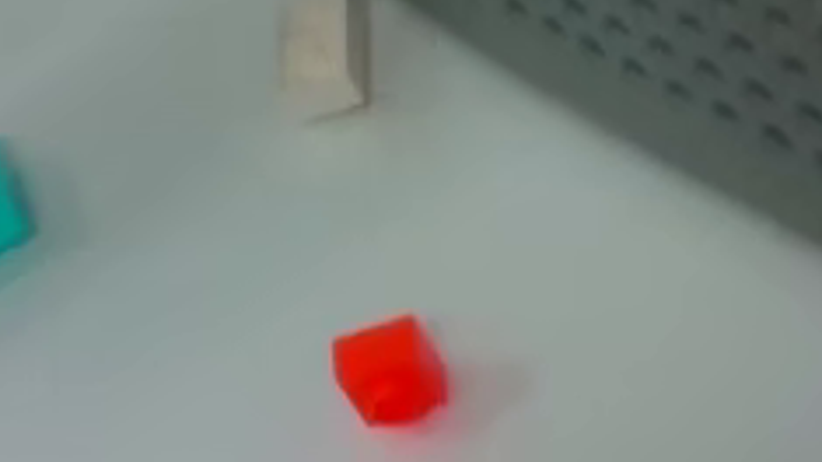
Q1. What's the depth to the white block @ (330, 29)?
A1. About 437 millimetres

Q2. How much jaw opening does the dark red block @ (393, 379) require?
A2. About 17 millimetres

Q3. How far back from the lens is the dark red block @ (393, 379)?
A3. About 369 millimetres

